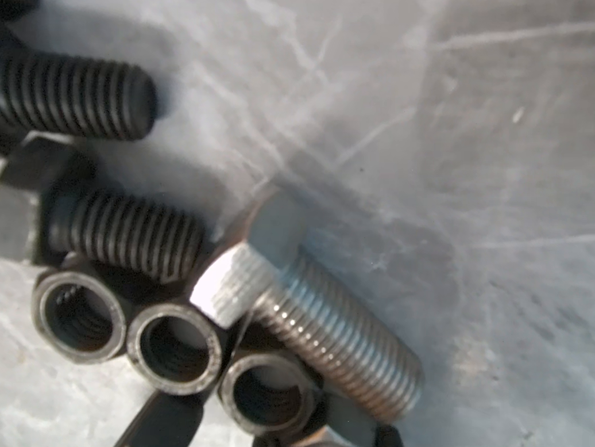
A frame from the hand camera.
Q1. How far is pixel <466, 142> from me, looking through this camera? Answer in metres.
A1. Roughly 0.075 metres.

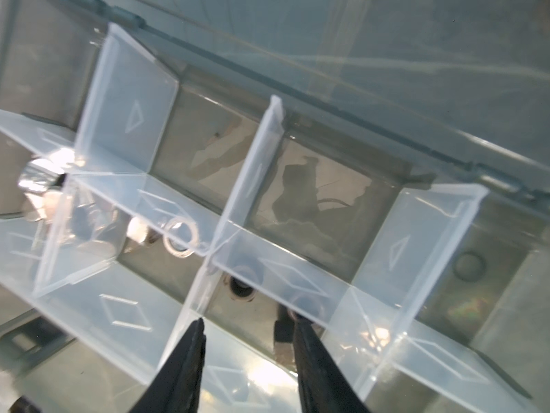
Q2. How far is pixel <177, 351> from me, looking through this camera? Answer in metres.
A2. Roughly 0.073 metres.

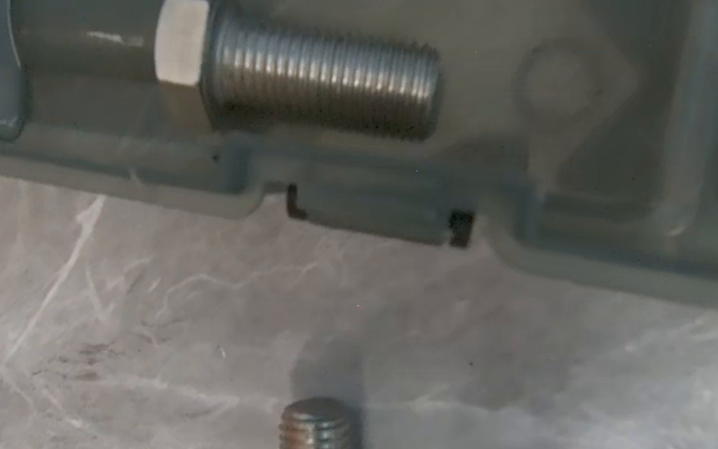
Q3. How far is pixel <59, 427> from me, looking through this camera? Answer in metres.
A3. Roughly 0.135 metres.

